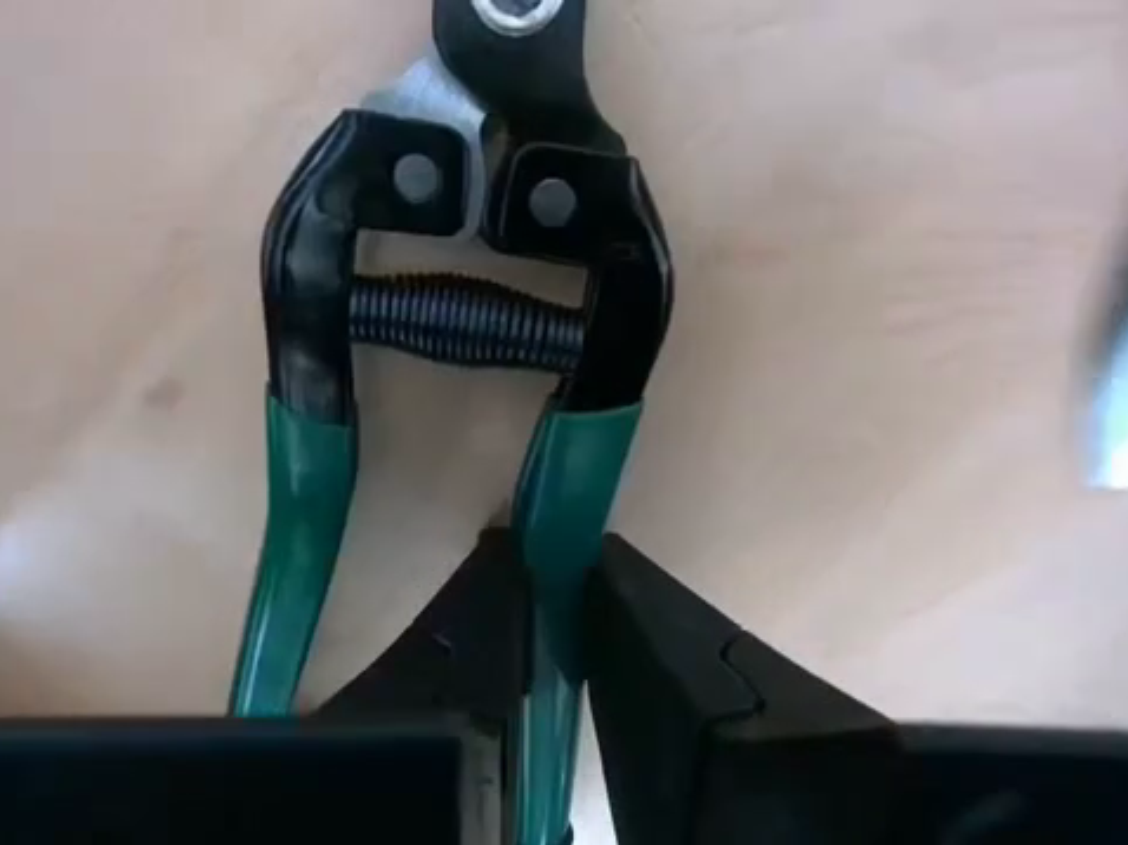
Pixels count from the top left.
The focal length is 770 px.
In reality, the coil spring is 1.0 centimetres wide.
In the real world, the longest dimension of the coil spring is about 2.8 centimetres.
